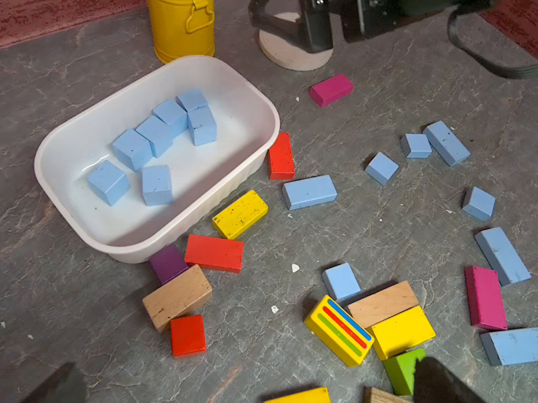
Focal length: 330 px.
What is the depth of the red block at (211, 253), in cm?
34.8
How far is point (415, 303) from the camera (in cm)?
34.8
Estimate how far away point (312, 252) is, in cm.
37.8
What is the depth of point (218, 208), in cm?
39.3
